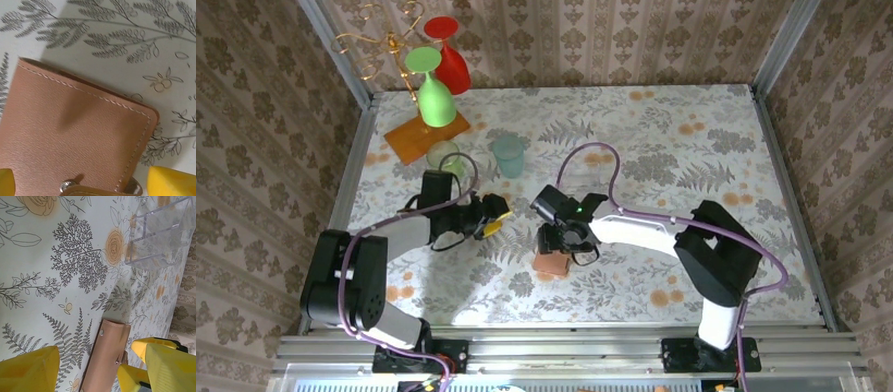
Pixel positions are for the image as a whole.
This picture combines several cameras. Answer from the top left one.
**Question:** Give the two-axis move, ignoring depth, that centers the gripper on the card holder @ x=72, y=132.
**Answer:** 0.004 m to the left; 0.017 m up

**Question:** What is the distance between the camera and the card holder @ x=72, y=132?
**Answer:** 0.097 m

